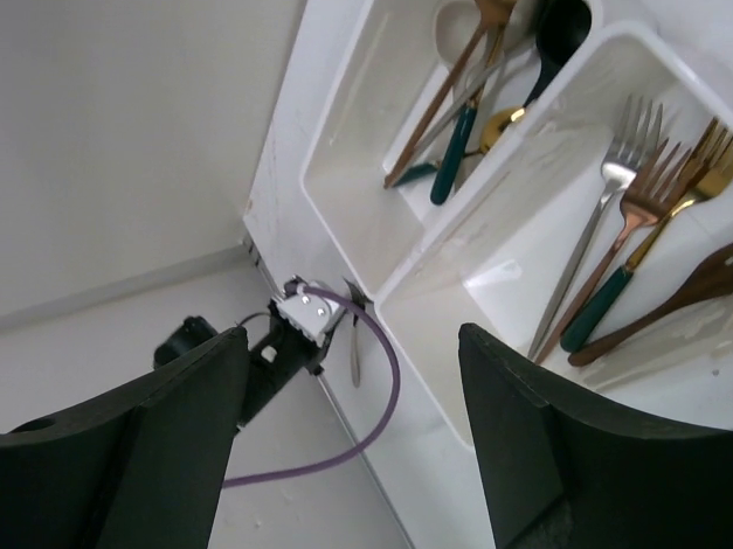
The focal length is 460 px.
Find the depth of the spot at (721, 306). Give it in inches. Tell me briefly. 10.3 in from the camera.
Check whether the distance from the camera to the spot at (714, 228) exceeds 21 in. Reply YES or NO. NO
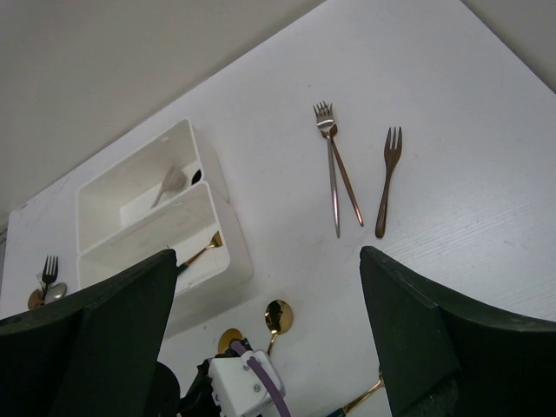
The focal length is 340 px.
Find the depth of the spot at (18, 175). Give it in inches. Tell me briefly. 31.1 in from the camera.
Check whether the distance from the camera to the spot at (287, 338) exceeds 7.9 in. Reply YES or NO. YES
